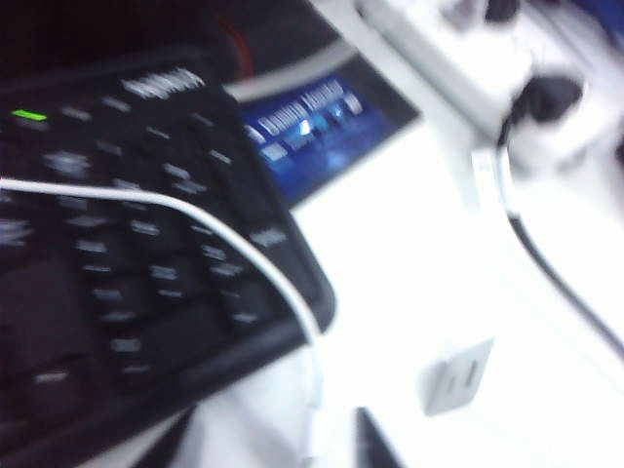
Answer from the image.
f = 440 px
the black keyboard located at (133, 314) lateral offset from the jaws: Left: 55 millimetres
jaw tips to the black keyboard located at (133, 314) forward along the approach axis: 55 millimetres
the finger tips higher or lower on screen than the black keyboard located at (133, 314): Lower
